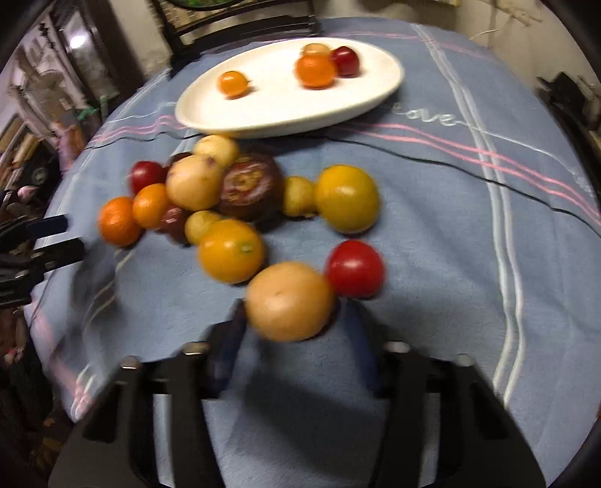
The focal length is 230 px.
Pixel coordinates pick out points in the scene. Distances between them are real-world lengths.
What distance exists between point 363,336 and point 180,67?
0.644 meters

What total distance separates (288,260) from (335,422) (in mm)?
100

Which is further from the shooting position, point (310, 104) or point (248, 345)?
point (310, 104)

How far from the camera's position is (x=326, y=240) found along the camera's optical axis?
0.142 m

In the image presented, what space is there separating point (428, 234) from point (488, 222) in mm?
55

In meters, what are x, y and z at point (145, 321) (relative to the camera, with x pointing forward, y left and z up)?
(0.139, 0.114, -0.057)

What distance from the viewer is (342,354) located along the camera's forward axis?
0.365 feet

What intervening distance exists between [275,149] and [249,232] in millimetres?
95

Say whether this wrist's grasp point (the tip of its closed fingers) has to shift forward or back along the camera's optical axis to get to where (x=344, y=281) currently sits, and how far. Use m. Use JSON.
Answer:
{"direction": "back", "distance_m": 0.021}

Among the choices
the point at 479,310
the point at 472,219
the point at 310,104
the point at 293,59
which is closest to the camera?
the point at 479,310

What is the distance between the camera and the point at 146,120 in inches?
11.23

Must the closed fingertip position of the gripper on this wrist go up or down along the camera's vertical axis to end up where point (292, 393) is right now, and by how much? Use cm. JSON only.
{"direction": "down", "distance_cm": 4.3}

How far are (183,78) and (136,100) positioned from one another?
0.131 m

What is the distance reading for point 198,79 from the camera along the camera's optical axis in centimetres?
23.4

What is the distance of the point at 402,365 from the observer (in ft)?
0.212

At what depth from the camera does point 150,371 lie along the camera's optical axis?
0.208 feet

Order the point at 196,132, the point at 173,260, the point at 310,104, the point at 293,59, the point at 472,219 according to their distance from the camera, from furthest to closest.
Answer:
the point at 293,59 > the point at 196,132 > the point at 310,104 > the point at 173,260 > the point at 472,219

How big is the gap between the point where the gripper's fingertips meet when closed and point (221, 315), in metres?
0.049

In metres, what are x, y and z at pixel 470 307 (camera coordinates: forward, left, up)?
(0.105, -0.102, -0.037)

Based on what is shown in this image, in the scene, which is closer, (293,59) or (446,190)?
(446,190)

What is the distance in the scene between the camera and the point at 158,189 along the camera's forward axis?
0.521 ft

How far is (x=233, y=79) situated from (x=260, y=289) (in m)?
0.239

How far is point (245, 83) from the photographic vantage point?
21.6 cm

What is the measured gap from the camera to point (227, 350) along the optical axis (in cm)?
8.0

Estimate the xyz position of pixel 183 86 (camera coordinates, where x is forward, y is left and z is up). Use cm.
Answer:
(31.2, 21.1, 29.4)

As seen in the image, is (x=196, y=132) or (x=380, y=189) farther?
(x=196, y=132)

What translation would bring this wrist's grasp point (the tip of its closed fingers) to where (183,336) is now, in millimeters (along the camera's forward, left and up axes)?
(1, 76, -24)
